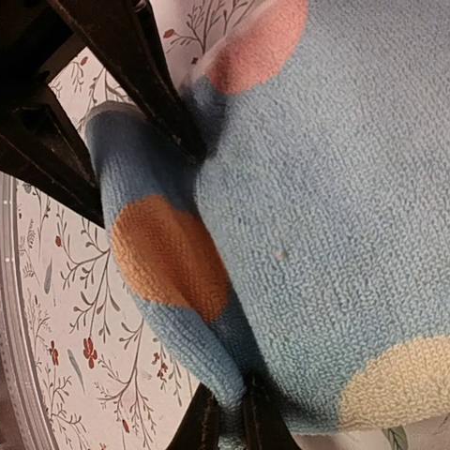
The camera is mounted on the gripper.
From the wrist camera view, how far is the towel at 337,257 from the fingertips?
=> 0.055 meters.
